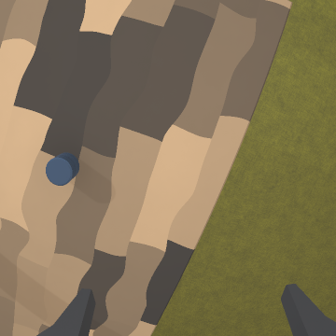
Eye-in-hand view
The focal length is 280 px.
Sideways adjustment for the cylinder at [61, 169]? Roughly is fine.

My estimate is 4 in left.

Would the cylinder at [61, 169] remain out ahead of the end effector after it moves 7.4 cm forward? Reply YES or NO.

YES

